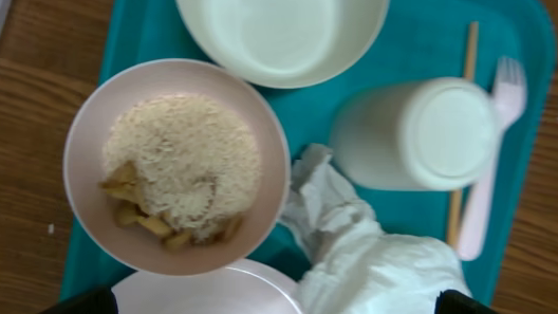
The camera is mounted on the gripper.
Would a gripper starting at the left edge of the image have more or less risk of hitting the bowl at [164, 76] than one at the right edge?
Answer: more
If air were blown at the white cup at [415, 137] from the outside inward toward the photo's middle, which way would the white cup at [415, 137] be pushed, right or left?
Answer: left
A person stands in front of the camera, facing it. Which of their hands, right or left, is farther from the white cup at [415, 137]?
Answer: right
